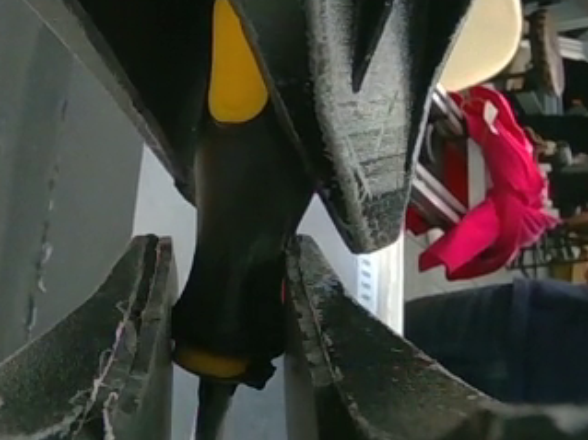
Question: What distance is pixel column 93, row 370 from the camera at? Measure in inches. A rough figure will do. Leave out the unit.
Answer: 3

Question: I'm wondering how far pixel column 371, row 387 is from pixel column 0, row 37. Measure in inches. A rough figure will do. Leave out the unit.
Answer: 14

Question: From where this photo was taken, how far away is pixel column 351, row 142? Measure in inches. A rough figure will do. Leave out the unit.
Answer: 4

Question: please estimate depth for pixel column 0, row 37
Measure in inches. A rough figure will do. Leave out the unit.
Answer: 14

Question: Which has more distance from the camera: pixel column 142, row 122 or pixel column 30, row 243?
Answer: pixel column 30, row 243

